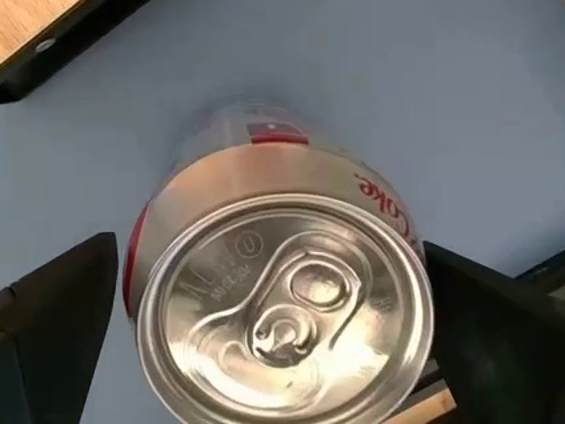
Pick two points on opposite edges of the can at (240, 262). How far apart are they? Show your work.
Physical size ≈ 5.9 cm
Edge pixels: (127, 262), (423, 262)
Apparent size = 423 - 127 = 296 px
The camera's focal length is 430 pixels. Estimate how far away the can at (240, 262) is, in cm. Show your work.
Distance from the camera = focal length × physical size / apparent size = 430 × 5.9 / 296 = 8.6 cm
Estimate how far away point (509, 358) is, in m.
0.073
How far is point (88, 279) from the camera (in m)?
0.085
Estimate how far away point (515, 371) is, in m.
0.072
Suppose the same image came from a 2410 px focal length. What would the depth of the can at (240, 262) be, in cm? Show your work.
Distance from the camera = focal length × physical size / apparent size = 2410 × 5.9 / 296 = 48.0 cm
